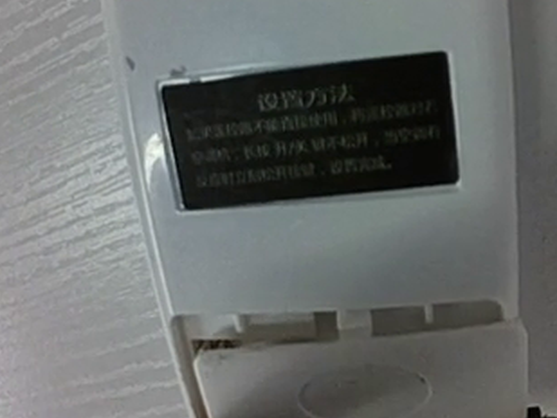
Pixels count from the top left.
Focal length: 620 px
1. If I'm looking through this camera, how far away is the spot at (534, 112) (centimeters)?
8.8cm.
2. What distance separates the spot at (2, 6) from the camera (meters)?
0.100m.
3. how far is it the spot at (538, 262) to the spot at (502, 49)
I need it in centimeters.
4.1cm.
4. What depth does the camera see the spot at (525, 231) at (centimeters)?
9.4cm.
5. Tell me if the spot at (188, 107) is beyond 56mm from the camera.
Yes.
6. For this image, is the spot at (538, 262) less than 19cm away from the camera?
Yes.
